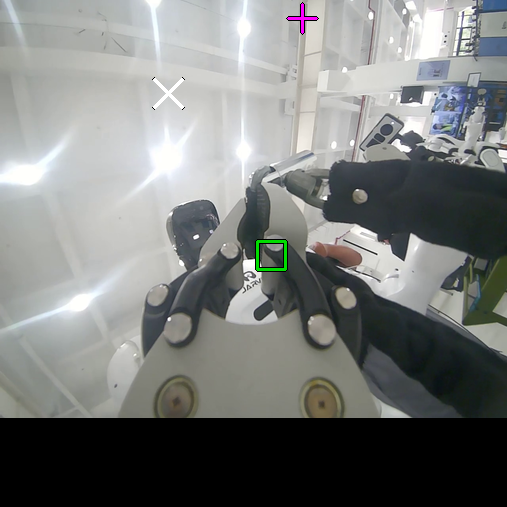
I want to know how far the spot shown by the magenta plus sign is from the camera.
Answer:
4.54 m
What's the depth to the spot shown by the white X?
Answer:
3.62 m
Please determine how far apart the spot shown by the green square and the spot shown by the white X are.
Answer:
4.46 m
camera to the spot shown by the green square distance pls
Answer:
0.08 m
